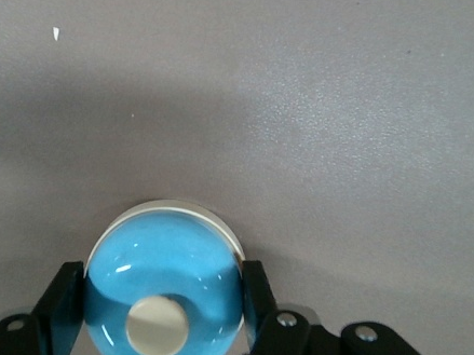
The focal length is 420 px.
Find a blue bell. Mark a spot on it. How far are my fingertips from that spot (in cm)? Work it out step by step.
Where the fingertips would meet: pixel (161, 279), depth ≈ 16.4 cm
Blue bell: pixel (162, 304), depth ≈ 12.8 cm
Ahead = object depth − fingertip depth = 12.8 − 16.4 = -3.6 cm
Right of the fingertips ≈ 0.3 cm
Down from the fingertips ≈ -0.5 cm
Total distance = √(ahead² + right² + down²) = √((-3.6)² + 0.3² + (-0.5)²) = 3.6 cm
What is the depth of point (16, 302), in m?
0.172
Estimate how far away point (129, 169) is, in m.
0.169
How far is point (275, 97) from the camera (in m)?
0.166
